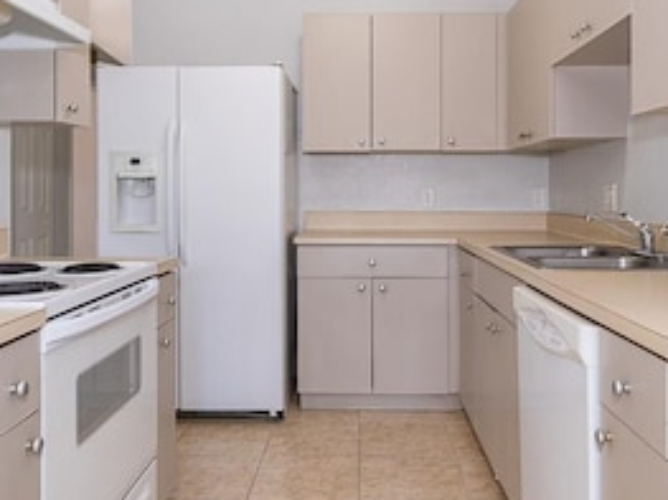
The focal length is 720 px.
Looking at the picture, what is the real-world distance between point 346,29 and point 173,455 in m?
2.36

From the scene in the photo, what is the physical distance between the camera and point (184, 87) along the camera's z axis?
3.41 meters

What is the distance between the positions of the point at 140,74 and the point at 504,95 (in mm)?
1872

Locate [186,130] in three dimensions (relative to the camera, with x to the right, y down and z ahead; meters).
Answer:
(-0.70, -0.58, 3.42)

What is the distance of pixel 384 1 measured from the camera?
163 inches

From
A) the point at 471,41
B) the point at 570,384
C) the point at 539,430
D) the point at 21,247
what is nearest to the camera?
the point at 570,384

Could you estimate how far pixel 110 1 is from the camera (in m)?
3.96

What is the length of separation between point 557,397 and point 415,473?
4.41 ft

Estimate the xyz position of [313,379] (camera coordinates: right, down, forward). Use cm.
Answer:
(-10, 64, 369)

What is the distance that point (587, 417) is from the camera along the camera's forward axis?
1.46 metres

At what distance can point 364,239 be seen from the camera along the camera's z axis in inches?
142

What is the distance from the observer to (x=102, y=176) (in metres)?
3.46

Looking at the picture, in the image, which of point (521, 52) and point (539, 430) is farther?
point (521, 52)

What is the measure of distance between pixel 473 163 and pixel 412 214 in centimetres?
46

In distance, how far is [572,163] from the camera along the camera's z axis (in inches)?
145

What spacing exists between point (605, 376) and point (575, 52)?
58.8 inches

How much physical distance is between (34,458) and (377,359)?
2.36 meters

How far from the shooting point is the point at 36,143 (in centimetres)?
313

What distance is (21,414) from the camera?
1.37 m

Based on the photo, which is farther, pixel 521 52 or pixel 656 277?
pixel 521 52

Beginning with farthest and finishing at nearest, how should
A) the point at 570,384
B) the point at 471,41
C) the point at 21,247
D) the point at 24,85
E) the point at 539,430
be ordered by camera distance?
the point at 471,41 → the point at 21,247 → the point at 24,85 → the point at 539,430 → the point at 570,384

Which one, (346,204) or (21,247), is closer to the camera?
(21,247)

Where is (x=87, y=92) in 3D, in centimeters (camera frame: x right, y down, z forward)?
(-89, -58, 258)
